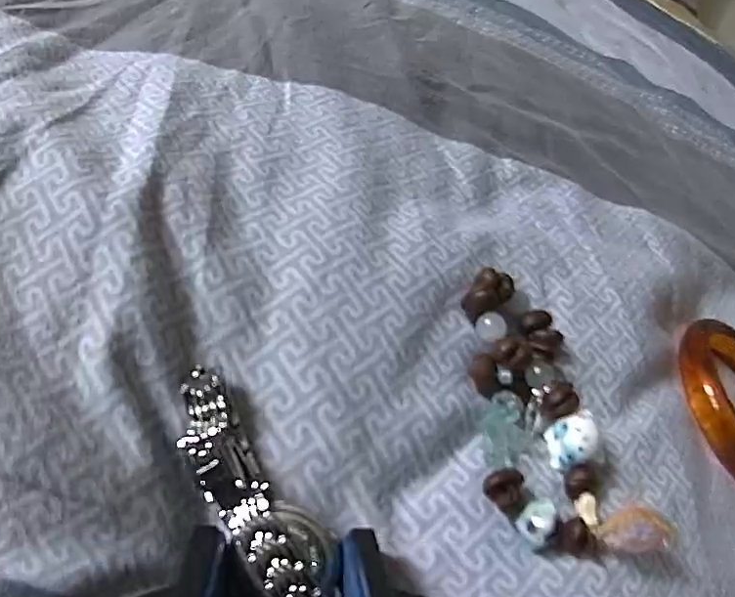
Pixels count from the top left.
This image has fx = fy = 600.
(1) Hey, which is nearer the camera, the surface at (647, 585) or the surface at (407, 205)?
Solution: surface at (647, 585)
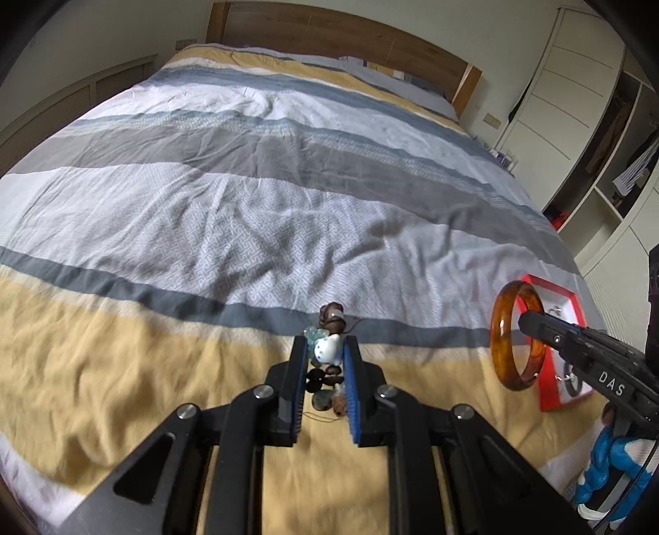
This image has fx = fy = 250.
(2) Hey, which is nearer the camera, the surface at (528, 328) or the surface at (393, 236)?
Solution: surface at (528, 328)
